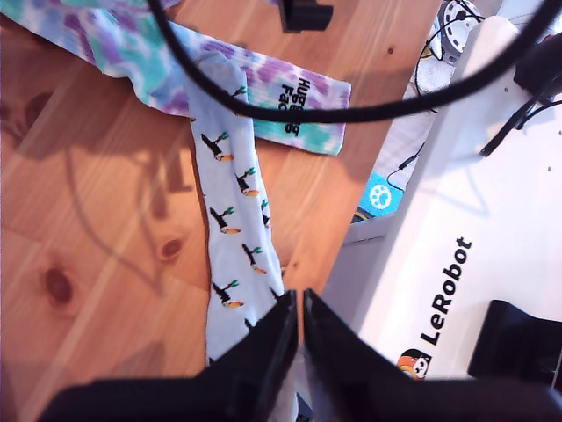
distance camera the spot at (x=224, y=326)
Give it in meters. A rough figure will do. About 0.32m from the camera.
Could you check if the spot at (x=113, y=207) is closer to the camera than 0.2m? No.
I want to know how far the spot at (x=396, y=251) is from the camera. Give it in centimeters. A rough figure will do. Around 39cm.
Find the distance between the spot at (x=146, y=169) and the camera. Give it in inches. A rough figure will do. Approximately 13in.
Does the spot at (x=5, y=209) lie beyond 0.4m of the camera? No.
